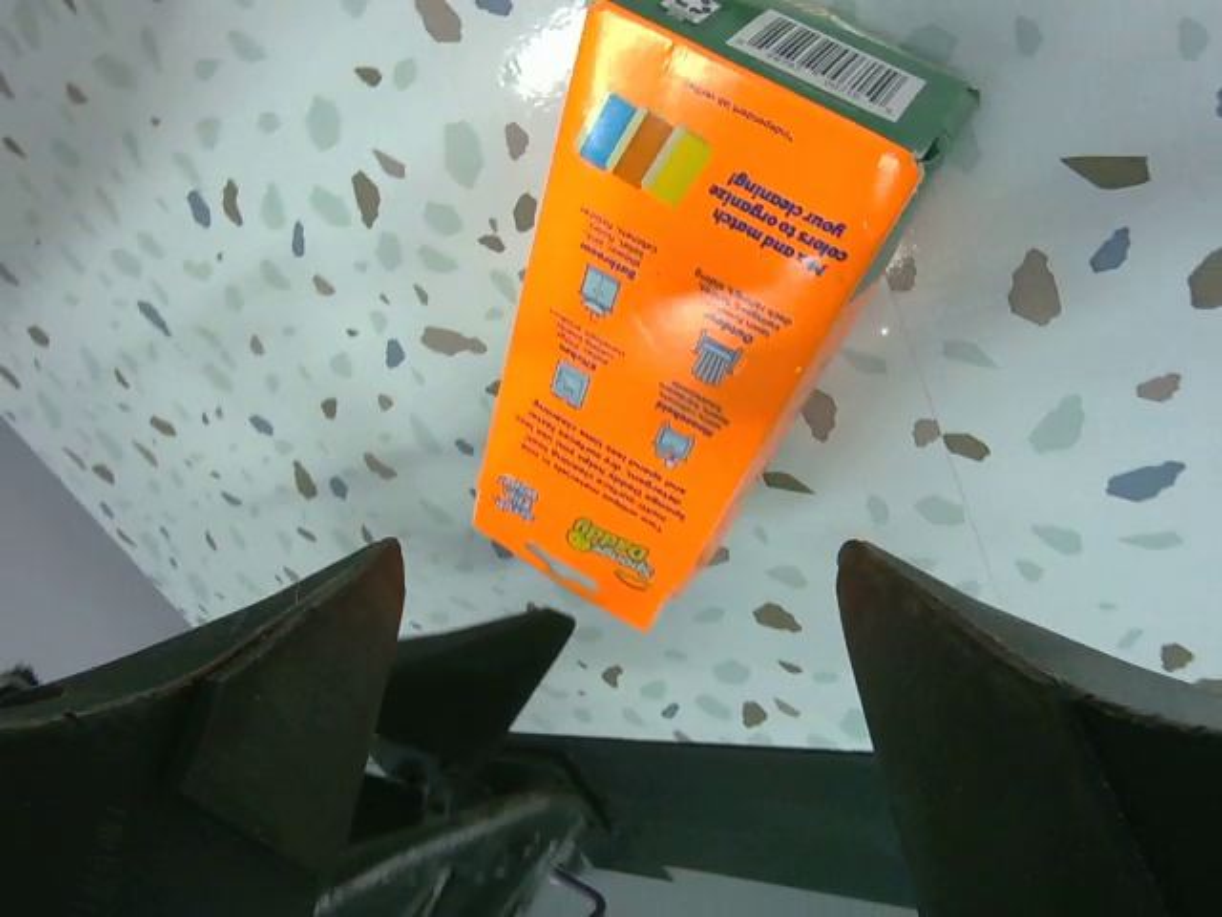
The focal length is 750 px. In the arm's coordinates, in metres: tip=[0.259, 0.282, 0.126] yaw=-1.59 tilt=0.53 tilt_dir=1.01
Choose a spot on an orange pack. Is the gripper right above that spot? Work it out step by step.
Orange pack: at (749, 148)
Where the gripper would land: (705, 447)
Error right in the picture ≈ 0.006 m
Error up in the picture ≈ 0.069 m
Picture right, in the arm's axes = (cos(yaw), sin(yaw)) = (cos(-1.59), sin(-1.59)) = (-0.019, -1.000)
Picture up, in the arm's axes = (-sin(yaw), cos(yaw)) = (1.000, -0.019)
Move = error right · picture right + error up · picture up = 0.006 · (-0.019, -1.000) + 0.069 · (1.000, -0.019) = (0.069, -0.007) m
Goal = tip + move = (0.259, 0.282) + (0.069, -0.007) = (0.328, 0.275) m
Distance to move = √(0.069² + (-0.007)²) = 0.069 m
Lined up (within 0.02 m)? 0.069 ≥ 0.02, so no
